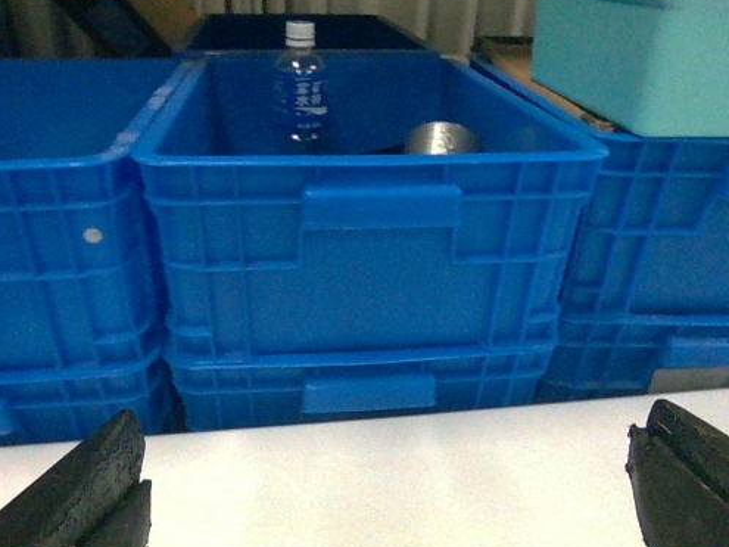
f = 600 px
Q1. Quick one: depth of the spot at pixel (267, 366)? Round it. Answer in a sentence.
A1. From the lens, the spot at pixel (267, 366) is about 0.44 meters away.

Q2. distance from camera to the spot at pixel (352, 541)? Round it. Answer in a sentence.
A2. The spot at pixel (352, 541) sits 0.37 meters from the camera.

Q3. I want the one farther from the camera, the spot at pixel (84, 525) or the spot at pixel (625, 224). Answer in a sentence.
A3. Of the two, the spot at pixel (84, 525) and the spot at pixel (625, 224), the farther is the spot at pixel (625, 224).

Q4. The spot at pixel (84, 525) and the spot at pixel (352, 541): distance? Round it. Answer in a sentence.
A4. The spot at pixel (84, 525) and the spot at pixel (352, 541) are 0.32 meters apart.

Q5. Pick the nearer of the spot at pixel (404, 506) and the spot at pixel (595, 345). Answer in a sentence.
A5. Between the spot at pixel (595, 345) and the spot at pixel (404, 506), the nearer to the camera turns out to be the spot at pixel (404, 506).

Q6. How far into the scene is the spot at pixel (3, 345), counting from the camera? Round it. Answer in a sentence.
A6. The spot at pixel (3, 345) lies at roughly 0.41 meters from the camera.

